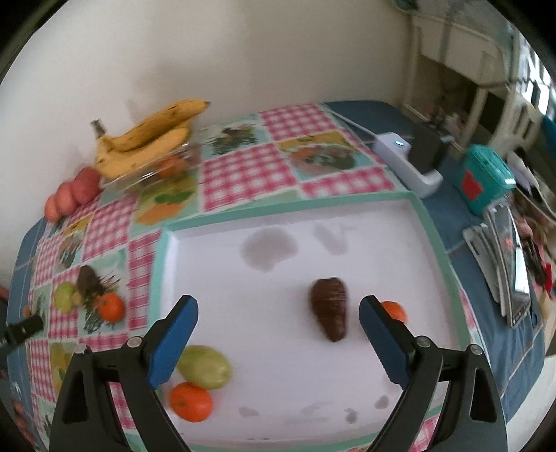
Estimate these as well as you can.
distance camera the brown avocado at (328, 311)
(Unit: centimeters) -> From the viewpoint of this photo, the brown avocado at (328, 311) is 16.2 centimeters away.
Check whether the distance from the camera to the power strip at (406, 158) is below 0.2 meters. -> No
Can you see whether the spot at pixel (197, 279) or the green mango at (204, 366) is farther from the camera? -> Between the spot at pixel (197, 279) and the green mango at (204, 366), the object deeper in the scene is the spot at pixel (197, 279).
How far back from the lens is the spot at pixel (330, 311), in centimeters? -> The distance between the lens and the spot at pixel (330, 311) is 16.2 centimeters.
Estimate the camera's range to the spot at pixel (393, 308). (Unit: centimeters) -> The camera sees the spot at pixel (393, 308) at a depth of 15.7 centimeters.
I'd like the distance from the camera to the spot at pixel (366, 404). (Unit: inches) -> The camera sees the spot at pixel (366, 404) at a depth of 5.4 inches.
